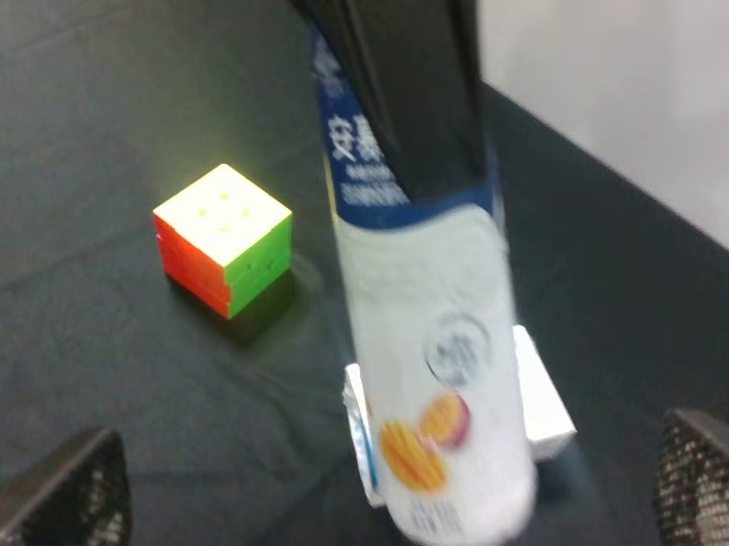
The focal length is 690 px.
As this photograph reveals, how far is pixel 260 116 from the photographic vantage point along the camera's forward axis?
544 mm

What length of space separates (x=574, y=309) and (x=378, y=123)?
353 millimetres

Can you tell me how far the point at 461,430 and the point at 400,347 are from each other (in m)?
0.03

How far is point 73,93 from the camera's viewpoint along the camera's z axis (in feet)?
1.73

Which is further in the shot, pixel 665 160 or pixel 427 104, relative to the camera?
pixel 665 160

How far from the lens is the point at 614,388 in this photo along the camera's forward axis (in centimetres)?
44.7

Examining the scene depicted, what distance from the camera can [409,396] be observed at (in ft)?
0.64

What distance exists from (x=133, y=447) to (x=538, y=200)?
1.127 feet

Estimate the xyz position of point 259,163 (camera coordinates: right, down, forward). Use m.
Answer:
(-0.080, -0.082, 0.513)

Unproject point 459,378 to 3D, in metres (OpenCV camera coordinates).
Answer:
(0.025, 0.029, 0.191)

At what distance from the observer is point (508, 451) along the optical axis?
0.674 ft

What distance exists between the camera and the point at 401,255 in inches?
6.98

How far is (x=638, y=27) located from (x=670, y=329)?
221 millimetres

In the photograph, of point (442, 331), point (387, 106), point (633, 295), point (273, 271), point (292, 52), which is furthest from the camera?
point (292, 52)

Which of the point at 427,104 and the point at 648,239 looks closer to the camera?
the point at 427,104

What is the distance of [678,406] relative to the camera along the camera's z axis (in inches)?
17.57

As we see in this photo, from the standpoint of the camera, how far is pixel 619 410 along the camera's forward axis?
1.434ft

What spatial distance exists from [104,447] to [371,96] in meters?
0.10

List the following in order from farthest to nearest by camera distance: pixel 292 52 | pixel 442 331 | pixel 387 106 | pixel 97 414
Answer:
pixel 292 52 → pixel 97 414 → pixel 442 331 → pixel 387 106

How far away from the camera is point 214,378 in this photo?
0.40 m

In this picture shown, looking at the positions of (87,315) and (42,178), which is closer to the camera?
(87,315)

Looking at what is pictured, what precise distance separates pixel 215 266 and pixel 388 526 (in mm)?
169

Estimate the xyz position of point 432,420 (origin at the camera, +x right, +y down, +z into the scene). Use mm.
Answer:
(18, 41, 196)
